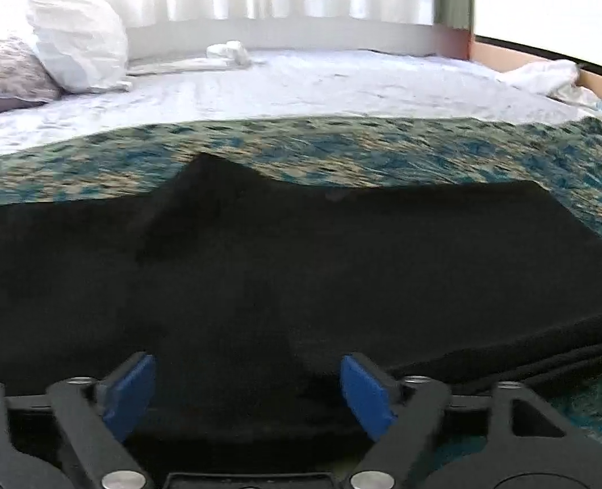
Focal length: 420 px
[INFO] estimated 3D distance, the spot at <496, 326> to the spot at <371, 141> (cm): 36
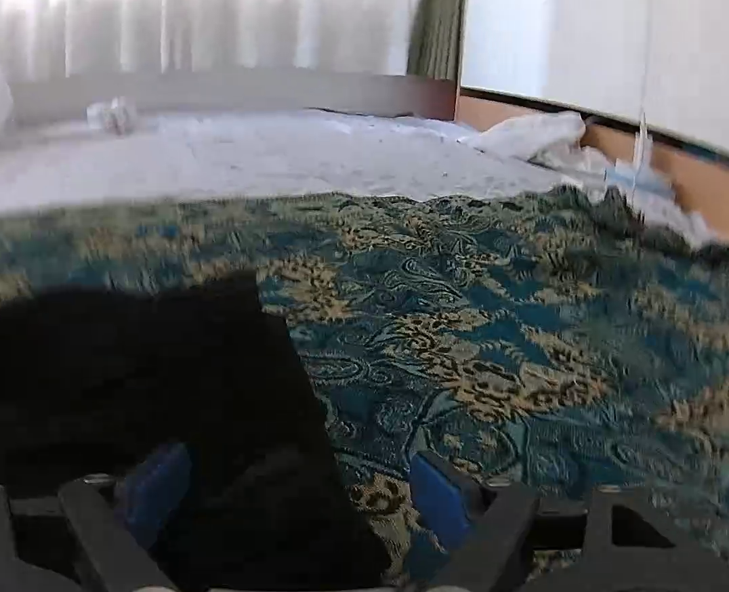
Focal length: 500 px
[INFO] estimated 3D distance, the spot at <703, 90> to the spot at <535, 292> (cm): 77
